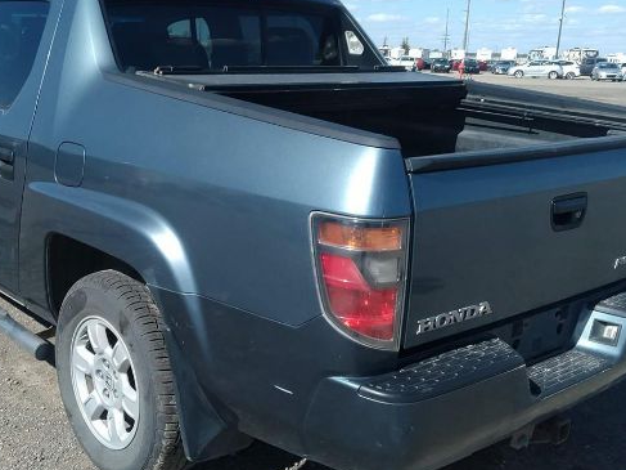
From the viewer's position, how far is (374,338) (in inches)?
94.0

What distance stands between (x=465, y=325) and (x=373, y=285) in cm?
45

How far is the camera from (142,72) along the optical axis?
10.9 feet

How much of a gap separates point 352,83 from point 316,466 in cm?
163

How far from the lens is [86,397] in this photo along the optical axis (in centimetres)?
330

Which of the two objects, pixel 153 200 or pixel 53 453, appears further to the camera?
pixel 53 453

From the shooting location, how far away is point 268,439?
266cm

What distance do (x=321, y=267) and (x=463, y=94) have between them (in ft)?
6.73

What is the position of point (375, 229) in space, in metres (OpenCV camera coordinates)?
(0.17, -0.01, 2.31)

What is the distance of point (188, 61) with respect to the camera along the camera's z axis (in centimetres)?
374

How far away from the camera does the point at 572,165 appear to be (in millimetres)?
2917

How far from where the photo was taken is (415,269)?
241cm

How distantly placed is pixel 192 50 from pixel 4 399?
6.09ft

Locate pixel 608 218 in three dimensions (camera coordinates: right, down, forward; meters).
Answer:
(1.05, -0.06, 3.12)

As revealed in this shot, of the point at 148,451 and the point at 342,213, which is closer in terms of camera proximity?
the point at 342,213

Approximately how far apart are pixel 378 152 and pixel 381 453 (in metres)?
0.84

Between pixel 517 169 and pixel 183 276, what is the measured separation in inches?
43.6

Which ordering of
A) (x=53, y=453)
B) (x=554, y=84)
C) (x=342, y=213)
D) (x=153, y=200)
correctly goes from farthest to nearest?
1. (x=554, y=84)
2. (x=53, y=453)
3. (x=153, y=200)
4. (x=342, y=213)

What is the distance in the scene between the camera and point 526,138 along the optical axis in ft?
12.8

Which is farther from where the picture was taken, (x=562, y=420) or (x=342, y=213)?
(x=562, y=420)

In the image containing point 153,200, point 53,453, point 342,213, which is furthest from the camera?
point 53,453

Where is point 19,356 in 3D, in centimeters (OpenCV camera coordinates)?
(-157, 65, 438)

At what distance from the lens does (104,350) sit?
125 inches
